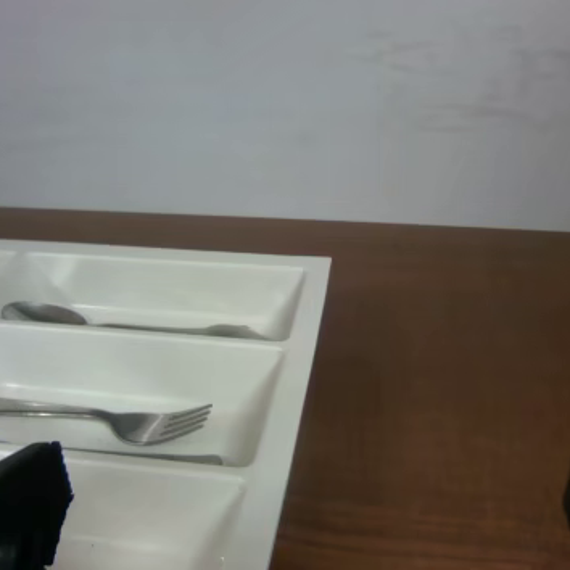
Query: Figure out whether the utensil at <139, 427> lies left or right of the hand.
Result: left
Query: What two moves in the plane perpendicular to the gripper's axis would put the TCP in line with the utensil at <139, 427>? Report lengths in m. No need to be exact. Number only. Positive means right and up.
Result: -0.11, -0.15
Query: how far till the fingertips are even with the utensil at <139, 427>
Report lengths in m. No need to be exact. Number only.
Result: 0.19
